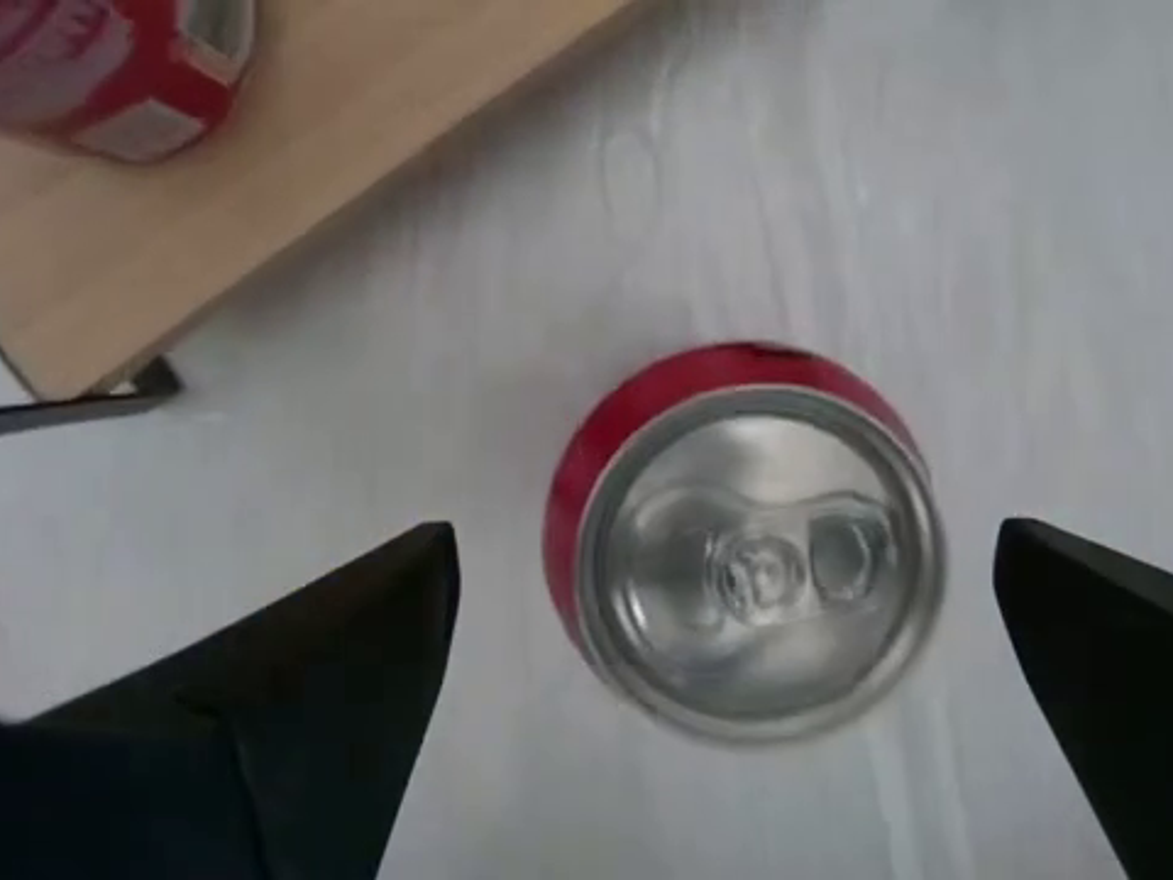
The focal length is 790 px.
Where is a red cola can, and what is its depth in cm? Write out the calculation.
Position in the image: (746, 548)
Endpoints: (543, 543), (942, 543)
Apparent size = 942 − 543 = 399 px
Physical size ≈ 5.8 cm
Distance = focal length × physical size / apparent size = 790 × 5.8 / 399 = 11.5 cm
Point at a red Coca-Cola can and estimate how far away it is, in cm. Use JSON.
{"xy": [106, 77], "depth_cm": 12.9}
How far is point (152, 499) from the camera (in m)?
0.23
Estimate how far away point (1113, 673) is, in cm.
8.3
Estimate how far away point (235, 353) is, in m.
0.23
